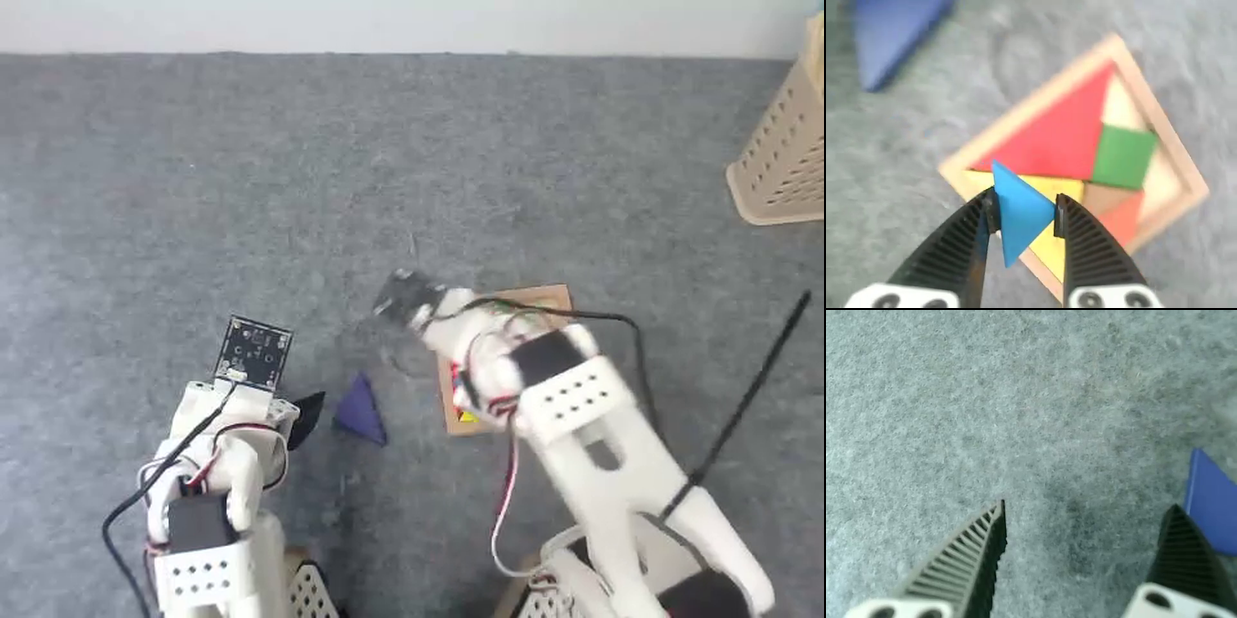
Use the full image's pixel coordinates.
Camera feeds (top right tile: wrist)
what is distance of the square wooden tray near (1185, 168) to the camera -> 18.6 cm
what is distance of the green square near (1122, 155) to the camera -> 17.5 cm
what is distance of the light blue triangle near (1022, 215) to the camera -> 12.5 cm
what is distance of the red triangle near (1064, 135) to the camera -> 16.5 cm
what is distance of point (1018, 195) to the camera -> 12.4 cm
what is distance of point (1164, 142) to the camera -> 18.0 cm
